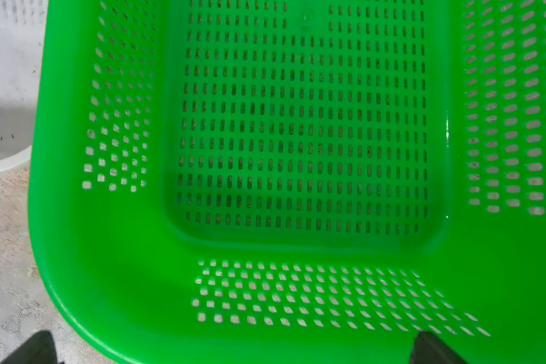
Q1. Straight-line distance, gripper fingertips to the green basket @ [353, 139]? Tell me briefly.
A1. My estimate: 7.0 inches.

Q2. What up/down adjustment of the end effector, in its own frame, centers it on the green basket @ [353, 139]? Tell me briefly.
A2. Shift 0.8 inches down.

